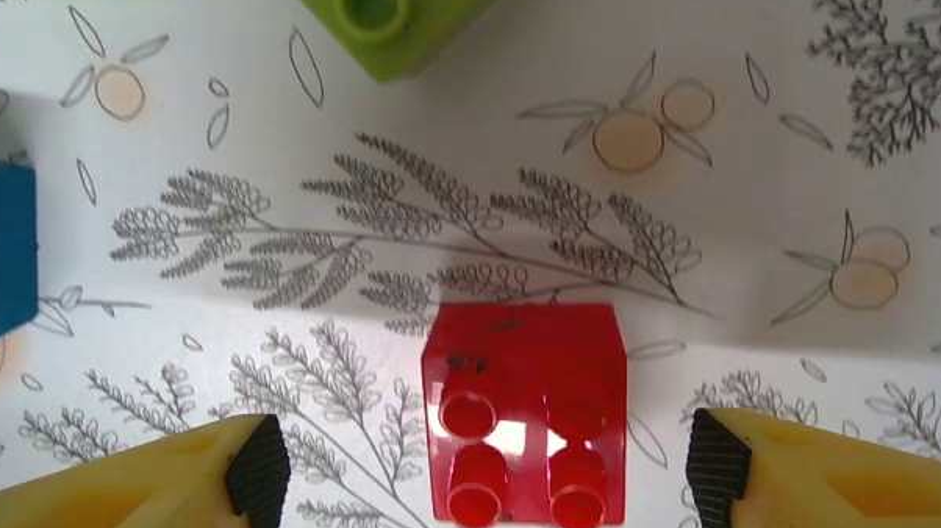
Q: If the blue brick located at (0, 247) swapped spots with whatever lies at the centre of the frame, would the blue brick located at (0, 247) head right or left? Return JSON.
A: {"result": "right"}
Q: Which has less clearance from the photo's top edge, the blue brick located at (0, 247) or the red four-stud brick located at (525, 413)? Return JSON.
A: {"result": "the blue brick"}
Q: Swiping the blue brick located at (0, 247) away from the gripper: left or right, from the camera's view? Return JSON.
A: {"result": "left"}
